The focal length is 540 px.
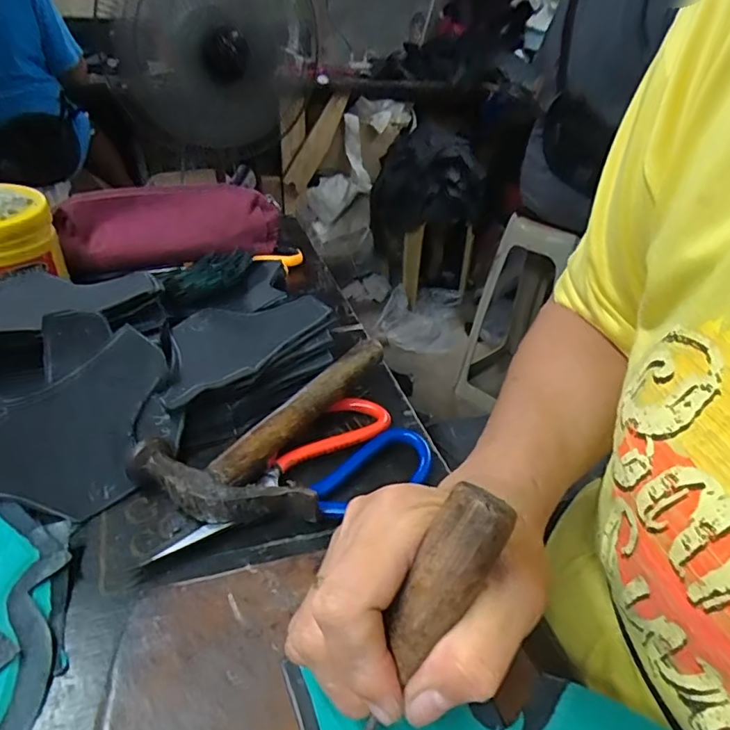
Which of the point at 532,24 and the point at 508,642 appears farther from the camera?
the point at 532,24

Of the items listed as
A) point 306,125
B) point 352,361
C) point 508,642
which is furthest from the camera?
point 306,125

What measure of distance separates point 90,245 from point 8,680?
1.412 ft

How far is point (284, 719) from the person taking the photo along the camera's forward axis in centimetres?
20.7

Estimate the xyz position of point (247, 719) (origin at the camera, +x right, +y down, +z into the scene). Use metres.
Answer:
(-0.046, 0.137, 0.207)

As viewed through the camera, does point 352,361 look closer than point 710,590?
No

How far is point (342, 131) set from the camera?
187.1 cm

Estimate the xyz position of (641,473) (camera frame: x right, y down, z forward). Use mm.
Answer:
(113, 45, 220)

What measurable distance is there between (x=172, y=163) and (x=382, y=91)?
2.839 feet

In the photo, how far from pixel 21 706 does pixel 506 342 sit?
1.668 meters

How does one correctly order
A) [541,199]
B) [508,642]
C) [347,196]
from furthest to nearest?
[347,196]
[541,199]
[508,642]

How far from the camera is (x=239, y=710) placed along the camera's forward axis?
210 mm

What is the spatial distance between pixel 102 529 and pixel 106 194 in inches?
14.71

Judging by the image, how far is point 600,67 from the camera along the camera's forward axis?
1.013m

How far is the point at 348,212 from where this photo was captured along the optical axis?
6.642 ft

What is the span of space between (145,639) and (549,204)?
4.109ft

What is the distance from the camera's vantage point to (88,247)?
54.8 cm

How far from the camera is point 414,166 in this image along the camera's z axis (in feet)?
5.853

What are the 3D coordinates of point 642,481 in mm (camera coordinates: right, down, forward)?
(113, 48, 219)

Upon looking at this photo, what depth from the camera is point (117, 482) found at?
1.057 ft

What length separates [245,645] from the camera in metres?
0.231

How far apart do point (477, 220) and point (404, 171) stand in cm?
34.1

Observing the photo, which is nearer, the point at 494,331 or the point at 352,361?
the point at 352,361
